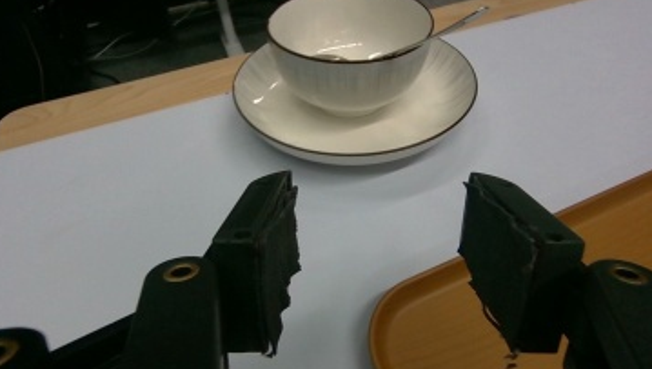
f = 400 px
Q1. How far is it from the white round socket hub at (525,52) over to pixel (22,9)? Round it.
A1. I don't see any white round socket hub in this image.

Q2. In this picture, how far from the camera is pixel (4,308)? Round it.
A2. Roughly 9 in

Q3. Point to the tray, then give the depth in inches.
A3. (647,219), 9 in

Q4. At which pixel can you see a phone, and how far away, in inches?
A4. This photo doesn't show any phone.

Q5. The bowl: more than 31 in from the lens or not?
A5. No

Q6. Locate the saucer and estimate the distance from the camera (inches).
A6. (429,109), 12 in

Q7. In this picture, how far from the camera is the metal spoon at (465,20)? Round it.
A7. Roughly 18 in

